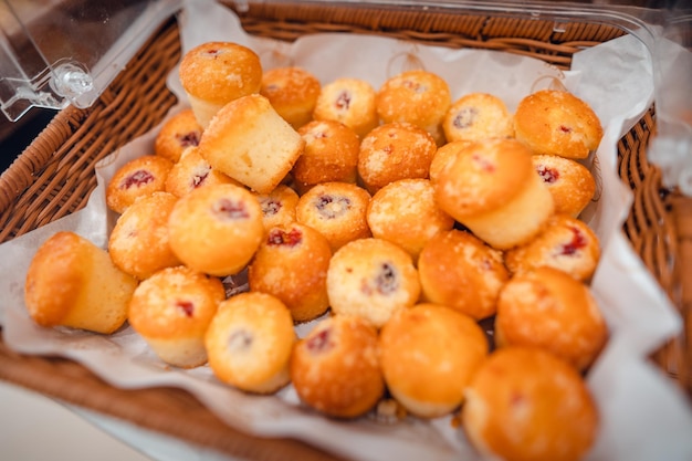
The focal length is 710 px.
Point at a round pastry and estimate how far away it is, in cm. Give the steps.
Location: (495, 192)
Edge pixels: (452, 160), (543, 227)
Size in pixels = sqrt((543 - 452)^2 + (227 - 160)^2) = 113 px
Real size ≈ 4.8 cm
Distance = focal length * real size / size in pixels = 710 * 4.8 / 113 = 30.2 cm
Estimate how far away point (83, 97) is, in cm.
39.7
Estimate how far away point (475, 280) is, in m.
0.305
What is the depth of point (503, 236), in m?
0.315
